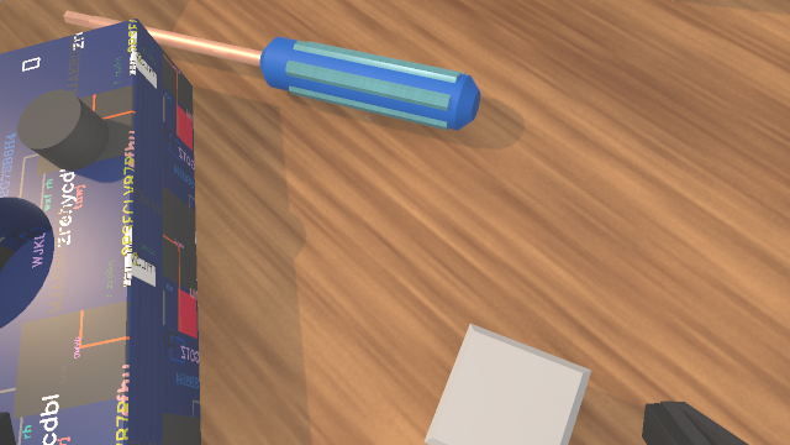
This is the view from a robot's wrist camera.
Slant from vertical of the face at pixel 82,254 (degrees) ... 90
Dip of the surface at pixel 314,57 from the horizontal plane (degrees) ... 8
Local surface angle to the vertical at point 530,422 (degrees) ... 90
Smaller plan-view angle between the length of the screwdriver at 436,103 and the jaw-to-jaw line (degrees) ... 21
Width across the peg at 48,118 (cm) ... 1.4
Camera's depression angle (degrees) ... 66
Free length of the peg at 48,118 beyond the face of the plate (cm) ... 1.0
